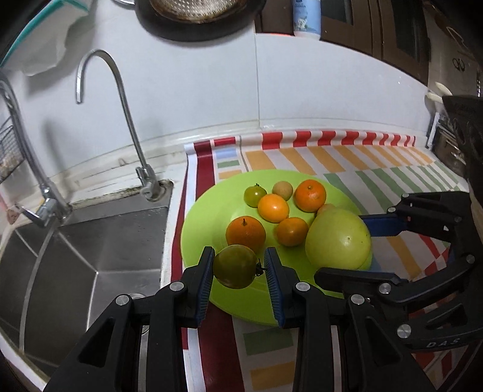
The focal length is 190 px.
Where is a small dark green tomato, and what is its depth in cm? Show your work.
Pixel: (252, 195)
Edges: (247, 204), (260, 186)
Span in the image = √((260 - 247)² + (204 - 186)²) = 22 px
Real span ≈ 2.8 cm
Depth = focal length · real span / span in the image = 190 · 2.8 / 22 = 24.2 cm
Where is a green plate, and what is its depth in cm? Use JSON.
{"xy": [220, 204], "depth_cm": 24.0}
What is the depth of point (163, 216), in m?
0.299
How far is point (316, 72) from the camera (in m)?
0.288
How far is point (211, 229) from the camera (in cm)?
21.1
